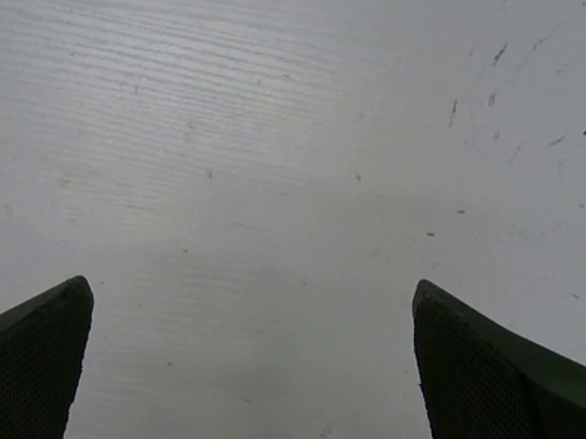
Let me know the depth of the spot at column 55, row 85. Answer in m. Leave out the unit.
0.305
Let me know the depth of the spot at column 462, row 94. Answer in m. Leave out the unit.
0.333
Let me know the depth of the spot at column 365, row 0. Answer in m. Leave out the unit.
0.326
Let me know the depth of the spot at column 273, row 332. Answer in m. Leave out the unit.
0.319
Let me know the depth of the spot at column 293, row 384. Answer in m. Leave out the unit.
0.321
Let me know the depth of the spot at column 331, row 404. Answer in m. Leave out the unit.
0.323
